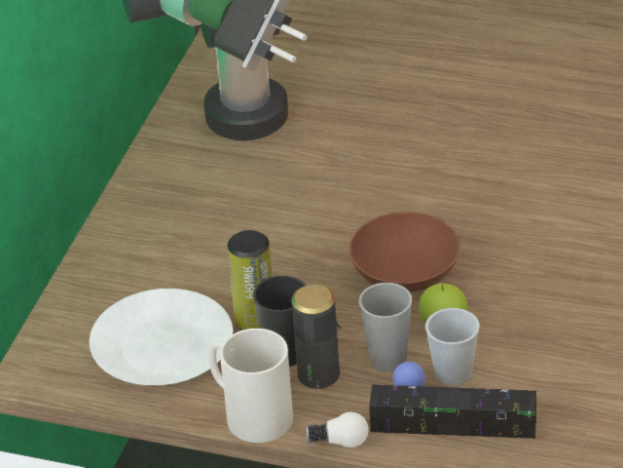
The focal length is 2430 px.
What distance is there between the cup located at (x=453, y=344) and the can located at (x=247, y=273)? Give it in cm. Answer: 28 cm
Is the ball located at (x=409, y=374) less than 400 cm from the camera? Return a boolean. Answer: True
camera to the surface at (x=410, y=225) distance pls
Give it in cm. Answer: 324 cm
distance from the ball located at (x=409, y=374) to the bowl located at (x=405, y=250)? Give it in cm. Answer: 28 cm
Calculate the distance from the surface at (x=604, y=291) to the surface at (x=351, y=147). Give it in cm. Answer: 46 cm
